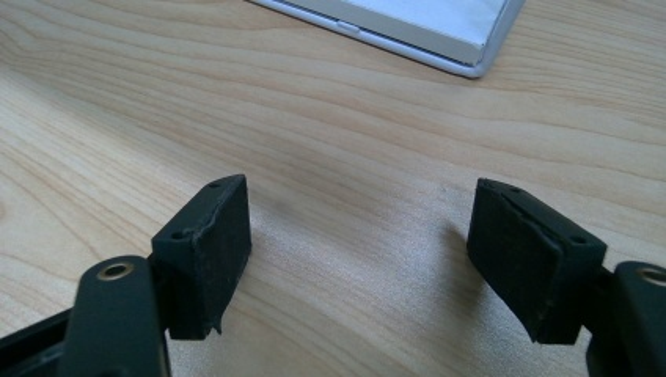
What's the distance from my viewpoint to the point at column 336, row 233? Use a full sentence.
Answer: The point at column 336, row 233 has a depth from the camera of 10.6 centimetres.
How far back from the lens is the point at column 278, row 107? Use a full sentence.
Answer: From where the picture was taken, the point at column 278, row 107 is about 13.0 centimetres away.
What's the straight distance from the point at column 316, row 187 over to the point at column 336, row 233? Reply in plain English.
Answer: Straight-line distance, the point at column 316, row 187 to the point at column 336, row 233: 1.7 centimetres.
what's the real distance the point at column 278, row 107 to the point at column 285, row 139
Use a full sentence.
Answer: Measured point to point, the point at column 278, row 107 and the point at column 285, row 139 are 1.5 centimetres apart.
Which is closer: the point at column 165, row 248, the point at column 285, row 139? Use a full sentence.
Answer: Comparing how far the point at column 165, row 248 and the point at column 285, row 139 are from the camera, the nearer is the point at column 165, row 248.
